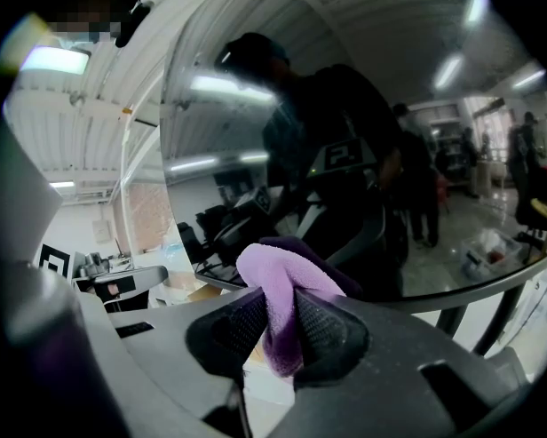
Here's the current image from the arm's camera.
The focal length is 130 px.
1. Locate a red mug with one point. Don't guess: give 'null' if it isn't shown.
null
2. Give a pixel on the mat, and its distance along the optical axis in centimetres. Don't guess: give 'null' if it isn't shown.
null
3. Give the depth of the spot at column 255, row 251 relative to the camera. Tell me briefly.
That's 10.5 cm.
